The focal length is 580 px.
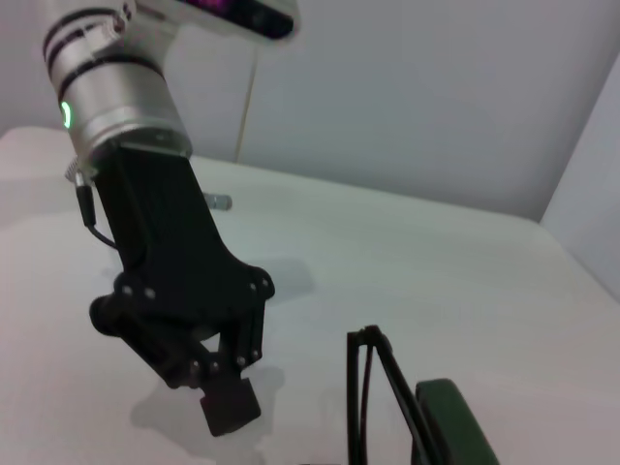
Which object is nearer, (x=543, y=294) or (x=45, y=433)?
(x=45, y=433)

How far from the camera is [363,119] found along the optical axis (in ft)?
2.421

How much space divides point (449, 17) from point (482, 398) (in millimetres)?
437

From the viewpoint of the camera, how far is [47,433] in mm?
330

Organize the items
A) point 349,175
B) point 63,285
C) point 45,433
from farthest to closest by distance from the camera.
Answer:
point 349,175 > point 63,285 > point 45,433

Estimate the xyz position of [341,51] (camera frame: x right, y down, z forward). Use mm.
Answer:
(29, -213, 687)

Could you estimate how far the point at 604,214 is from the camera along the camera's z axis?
2.363ft

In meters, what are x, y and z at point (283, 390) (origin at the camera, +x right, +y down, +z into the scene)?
(-0.023, 0.108, 0.406)

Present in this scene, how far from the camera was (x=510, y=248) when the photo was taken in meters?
0.724

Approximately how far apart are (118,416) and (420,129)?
53.3cm

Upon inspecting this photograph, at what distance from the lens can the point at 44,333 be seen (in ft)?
1.291

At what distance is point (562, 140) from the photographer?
79.5cm

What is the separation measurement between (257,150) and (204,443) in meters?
0.453

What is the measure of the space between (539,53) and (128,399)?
2.012 ft

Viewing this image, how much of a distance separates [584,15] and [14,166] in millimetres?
645

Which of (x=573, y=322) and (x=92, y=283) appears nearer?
(x=92, y=283)

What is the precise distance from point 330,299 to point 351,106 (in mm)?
303

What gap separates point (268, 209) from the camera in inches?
25.00

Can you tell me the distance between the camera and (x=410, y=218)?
72.1cm

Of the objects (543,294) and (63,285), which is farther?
(543,294)

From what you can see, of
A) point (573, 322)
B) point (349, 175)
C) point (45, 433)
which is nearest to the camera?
point (45, 433)

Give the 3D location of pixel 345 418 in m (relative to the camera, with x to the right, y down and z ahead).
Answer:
(0.020, 0.126, 0.401)

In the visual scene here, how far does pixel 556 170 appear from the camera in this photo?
2.693ft
